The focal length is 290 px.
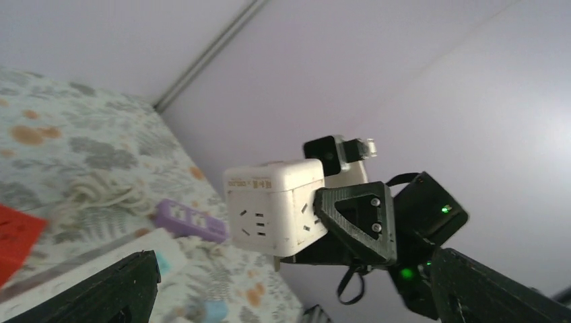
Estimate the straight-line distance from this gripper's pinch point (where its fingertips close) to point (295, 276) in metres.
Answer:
0.749

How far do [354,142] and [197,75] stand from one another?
672 millimetres

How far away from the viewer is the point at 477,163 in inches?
26.14

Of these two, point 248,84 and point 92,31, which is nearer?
point 92,31

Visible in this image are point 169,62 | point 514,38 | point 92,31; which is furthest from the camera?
point 169,62

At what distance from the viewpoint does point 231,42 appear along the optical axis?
80.8 centimetres

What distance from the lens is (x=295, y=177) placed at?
18.4 centimetres

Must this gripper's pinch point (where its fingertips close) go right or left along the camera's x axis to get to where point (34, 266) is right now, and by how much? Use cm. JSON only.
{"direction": "left", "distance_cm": 29.3}

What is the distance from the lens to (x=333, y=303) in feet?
2.536

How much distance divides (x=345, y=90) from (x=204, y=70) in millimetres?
404

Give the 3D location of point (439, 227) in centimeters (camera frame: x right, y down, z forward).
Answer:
(16.0, 7.0, 30.3)

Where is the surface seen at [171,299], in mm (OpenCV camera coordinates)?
(-177, 214, 445)

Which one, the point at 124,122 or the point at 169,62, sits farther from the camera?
the point at 169,62

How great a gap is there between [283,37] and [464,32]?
43.0 centimetres

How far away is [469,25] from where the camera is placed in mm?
655

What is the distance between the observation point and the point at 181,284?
480mm

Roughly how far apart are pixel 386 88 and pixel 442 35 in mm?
168

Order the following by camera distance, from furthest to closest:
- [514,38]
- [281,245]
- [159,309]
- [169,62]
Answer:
[169,62] > [514,38] > [159,309] > [281,245]

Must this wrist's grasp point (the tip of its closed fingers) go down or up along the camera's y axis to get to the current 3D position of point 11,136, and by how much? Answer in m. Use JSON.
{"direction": "up", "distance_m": 0.070}

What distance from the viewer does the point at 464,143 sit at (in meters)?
0.669

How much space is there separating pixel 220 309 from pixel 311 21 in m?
0.681

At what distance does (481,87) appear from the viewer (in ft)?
2.146

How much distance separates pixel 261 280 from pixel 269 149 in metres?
0.329

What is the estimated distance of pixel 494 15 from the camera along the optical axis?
0.641 metres

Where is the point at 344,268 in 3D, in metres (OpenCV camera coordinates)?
(0.151, 0.282, 0.760)

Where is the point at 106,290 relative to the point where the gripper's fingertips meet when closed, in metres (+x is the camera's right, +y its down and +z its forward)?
(-0.046, -0.003, -0.025)

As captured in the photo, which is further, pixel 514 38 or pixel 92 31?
pixel 514 38
